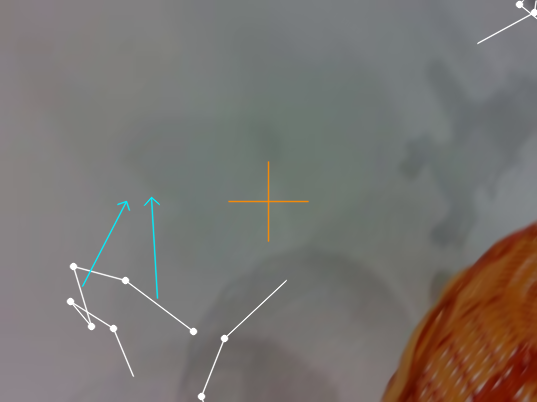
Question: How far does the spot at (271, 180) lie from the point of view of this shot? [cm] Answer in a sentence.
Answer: Relative to the camera, the spot at (271, 180) sits at a depth of 33.9 cm.

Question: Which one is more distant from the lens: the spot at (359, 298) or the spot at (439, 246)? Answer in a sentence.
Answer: Of the spot at (359, 298) and the spot at (439, 246), the one sitting further away is the spot at (439, 246).

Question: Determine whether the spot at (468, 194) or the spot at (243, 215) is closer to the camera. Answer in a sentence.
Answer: Comparing the spot at (468, 194) and the spot at (243, 215), the smaller distance from the camera belongs to the spot at (243, 215).

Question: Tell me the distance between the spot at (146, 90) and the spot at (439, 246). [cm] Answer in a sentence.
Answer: The actual distance between the spot at (146, 90) and the spot at (439, 246) is close to 25.2 cm.

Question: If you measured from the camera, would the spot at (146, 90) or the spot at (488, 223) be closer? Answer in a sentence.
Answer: Between the spot at (146, 90) and the spot at (488, 223), the lens is nearest to the spot at (146, 90).

